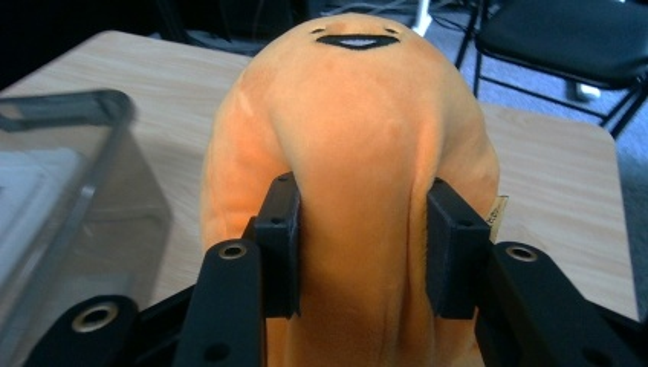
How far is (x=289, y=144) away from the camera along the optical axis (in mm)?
91

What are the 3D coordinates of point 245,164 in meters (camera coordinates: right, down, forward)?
(-0.025, -0.006, 0.106)

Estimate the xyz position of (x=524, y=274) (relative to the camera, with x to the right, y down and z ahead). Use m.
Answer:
(0.039, 0.018, 0.064)

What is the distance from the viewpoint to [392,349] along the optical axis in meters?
0.094

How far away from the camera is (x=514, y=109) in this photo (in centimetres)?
40.2

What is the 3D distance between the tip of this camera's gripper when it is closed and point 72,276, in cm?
20.7

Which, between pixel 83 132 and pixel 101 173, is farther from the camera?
pixel 83 132

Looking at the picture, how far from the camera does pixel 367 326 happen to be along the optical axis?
3.64 inches

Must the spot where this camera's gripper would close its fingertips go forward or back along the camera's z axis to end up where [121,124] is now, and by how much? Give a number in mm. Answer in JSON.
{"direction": "forward", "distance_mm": 114}

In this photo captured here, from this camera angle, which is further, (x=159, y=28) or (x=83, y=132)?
(x=159, y=28)

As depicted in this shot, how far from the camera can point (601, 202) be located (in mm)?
310

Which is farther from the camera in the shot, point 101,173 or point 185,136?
point 185,136

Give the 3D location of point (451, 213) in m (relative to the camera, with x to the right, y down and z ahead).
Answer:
(0.031, 0.007, 0.080)

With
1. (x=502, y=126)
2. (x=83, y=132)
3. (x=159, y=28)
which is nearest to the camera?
(x=83, y=132)

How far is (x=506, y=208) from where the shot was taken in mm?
312

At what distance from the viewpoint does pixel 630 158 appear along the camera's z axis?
1126 mm

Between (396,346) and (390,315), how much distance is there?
12mm

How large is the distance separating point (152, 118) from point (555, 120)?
499 millimetres

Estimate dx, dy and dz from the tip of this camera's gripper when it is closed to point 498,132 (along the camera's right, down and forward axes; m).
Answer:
(0.191, -0.064, 0.265)

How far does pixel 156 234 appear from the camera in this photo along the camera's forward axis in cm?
32.0

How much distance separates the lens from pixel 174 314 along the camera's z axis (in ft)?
0.219

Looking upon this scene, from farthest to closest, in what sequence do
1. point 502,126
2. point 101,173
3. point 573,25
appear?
1. point 573,25
2. point 502,126
3. point 101,173

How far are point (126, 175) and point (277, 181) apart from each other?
21.3 centimetres

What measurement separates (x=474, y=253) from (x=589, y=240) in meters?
0.290

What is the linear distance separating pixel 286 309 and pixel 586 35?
1.047 meters

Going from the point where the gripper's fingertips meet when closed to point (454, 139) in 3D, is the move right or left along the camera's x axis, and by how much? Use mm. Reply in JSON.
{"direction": "right", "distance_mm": 33}

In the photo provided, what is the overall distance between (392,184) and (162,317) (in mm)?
61
